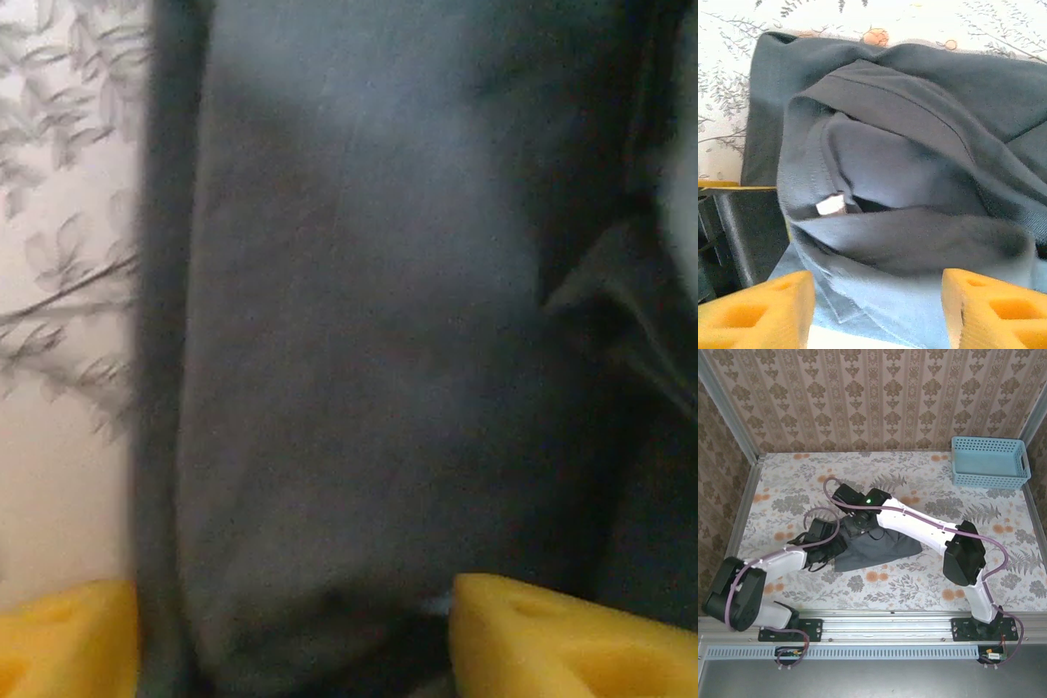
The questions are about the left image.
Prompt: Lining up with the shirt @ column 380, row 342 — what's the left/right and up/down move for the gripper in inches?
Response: Adjust 0.5 in right and 1.3 in up.

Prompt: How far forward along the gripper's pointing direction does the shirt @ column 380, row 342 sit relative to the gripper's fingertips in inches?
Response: Still 0.7 in.

